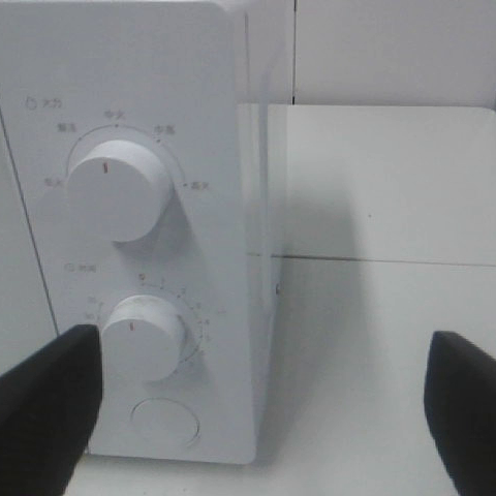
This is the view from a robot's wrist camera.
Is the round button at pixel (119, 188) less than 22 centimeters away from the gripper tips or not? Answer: Yep
